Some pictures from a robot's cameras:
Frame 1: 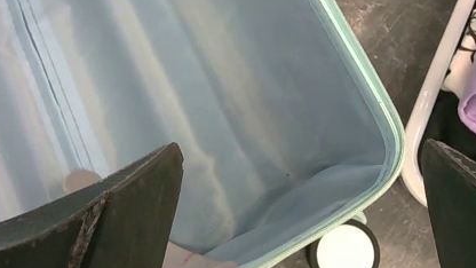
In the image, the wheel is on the right.
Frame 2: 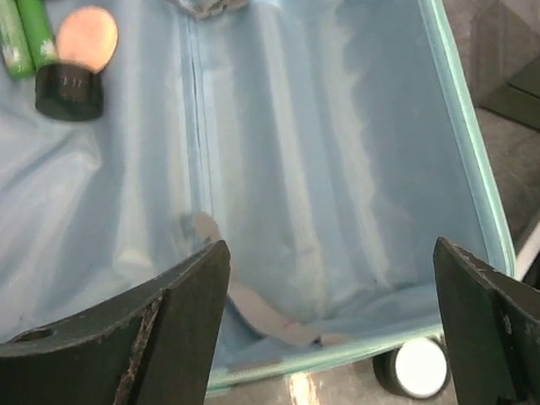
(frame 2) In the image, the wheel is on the right.
